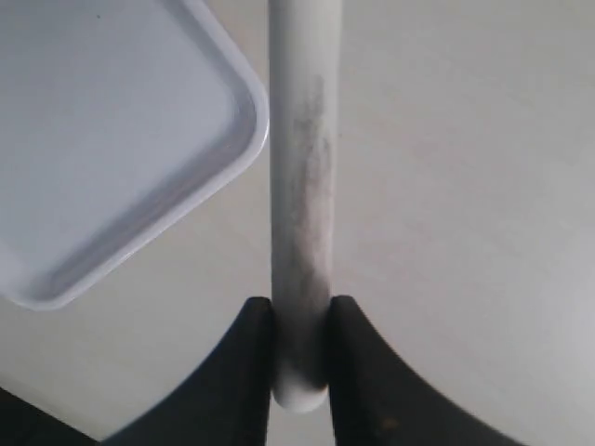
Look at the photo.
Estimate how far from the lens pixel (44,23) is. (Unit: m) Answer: 0.214 meters
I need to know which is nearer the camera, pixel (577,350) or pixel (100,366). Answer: Pixel (577,350)
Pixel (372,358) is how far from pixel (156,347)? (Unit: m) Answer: 0.216 meters
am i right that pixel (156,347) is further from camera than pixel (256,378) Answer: Yes
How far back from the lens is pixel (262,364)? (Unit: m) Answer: 0.090 meters
